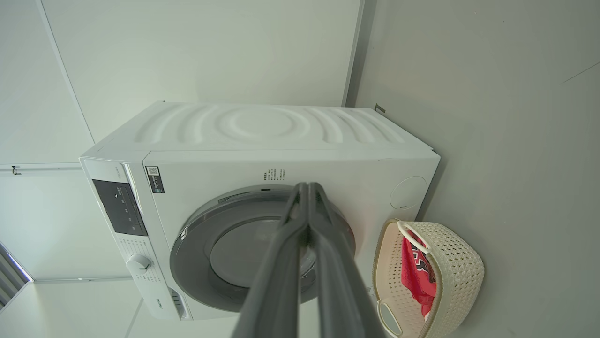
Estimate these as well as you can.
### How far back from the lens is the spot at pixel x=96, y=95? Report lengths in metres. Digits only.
0.743

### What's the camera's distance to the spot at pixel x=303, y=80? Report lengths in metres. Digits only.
0.807

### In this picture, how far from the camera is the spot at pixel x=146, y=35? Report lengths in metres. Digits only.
0.682

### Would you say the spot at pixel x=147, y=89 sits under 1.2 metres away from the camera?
Yes

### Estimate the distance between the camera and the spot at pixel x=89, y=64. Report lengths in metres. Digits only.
0.696

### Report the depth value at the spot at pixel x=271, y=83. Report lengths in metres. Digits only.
0.800

